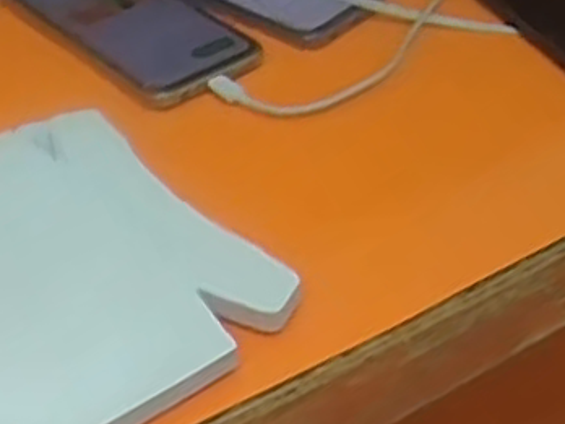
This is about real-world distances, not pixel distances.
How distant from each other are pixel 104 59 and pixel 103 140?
0.083 metres

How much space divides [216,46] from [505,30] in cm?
16.0

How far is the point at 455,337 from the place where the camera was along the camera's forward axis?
422 mm

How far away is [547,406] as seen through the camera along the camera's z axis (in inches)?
44.63

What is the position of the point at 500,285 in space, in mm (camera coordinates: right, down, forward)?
(91, 31, 423)

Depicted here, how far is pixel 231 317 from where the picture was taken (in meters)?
0.381

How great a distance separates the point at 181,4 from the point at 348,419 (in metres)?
0.278

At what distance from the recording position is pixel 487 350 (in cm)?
44.4

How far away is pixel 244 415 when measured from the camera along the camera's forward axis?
1.196ft

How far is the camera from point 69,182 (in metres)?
0.430

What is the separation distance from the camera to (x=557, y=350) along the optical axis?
3.720ft

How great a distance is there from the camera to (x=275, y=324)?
1.254ft

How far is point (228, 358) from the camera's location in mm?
364

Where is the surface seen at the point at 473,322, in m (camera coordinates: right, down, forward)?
(0.080, 0.047, 0.424)

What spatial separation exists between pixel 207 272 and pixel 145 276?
0.087 ft

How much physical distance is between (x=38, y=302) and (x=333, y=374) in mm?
126

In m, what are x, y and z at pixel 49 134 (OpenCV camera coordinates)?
(-0.114, -0.038, 0.459)
